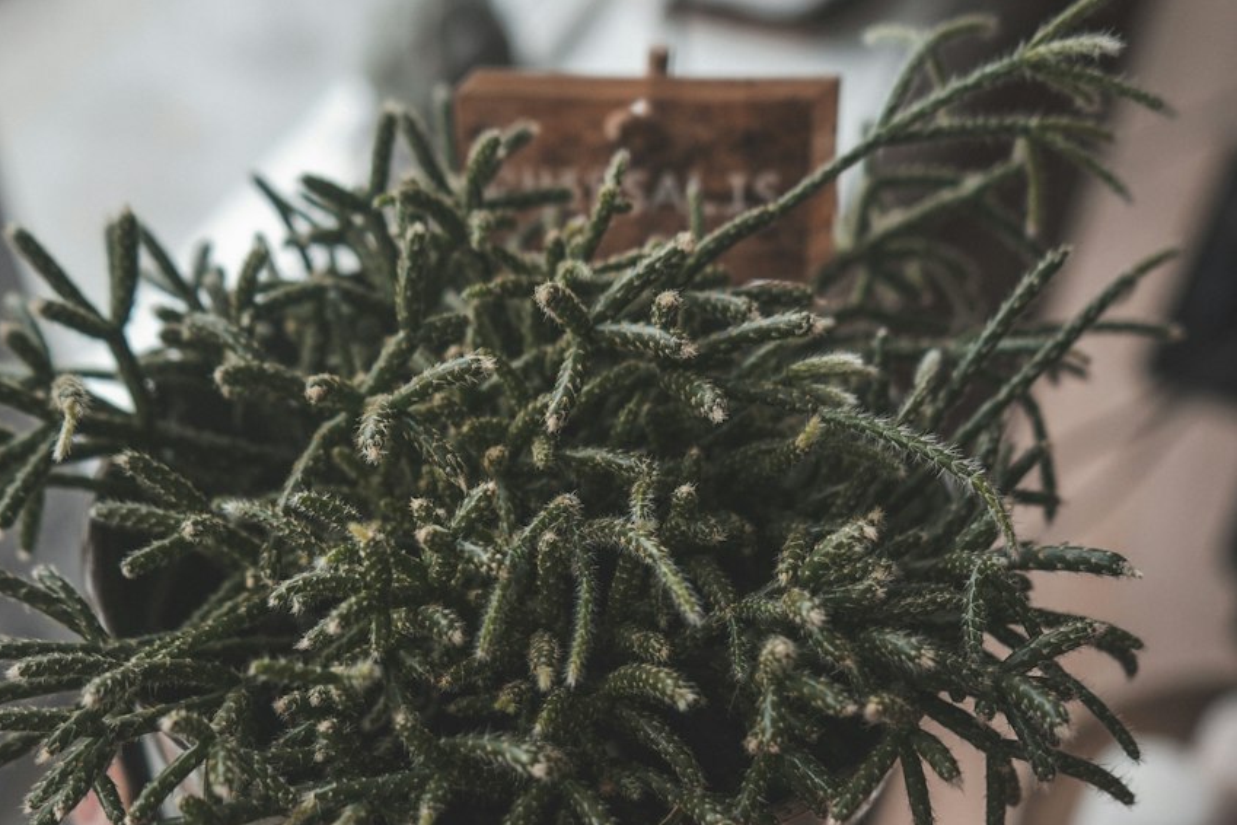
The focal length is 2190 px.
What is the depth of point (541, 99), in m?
0.49
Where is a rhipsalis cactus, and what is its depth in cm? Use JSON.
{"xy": [532, 526], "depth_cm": 39.8}
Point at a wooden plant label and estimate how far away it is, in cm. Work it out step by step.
Position in the image: (672, 150)
Endpoints: (458, 102), (834, 190)
Size in pixels = √((834 - 458)² + (190 - 102)²) = 386 px
Physical size ≈ 8.7 cm
Depth = focal length · physical size / size in pixels = 2190 · 8.7 / 386 = 49.4 cm
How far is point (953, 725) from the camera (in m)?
0.40
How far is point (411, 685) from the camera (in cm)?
41.8
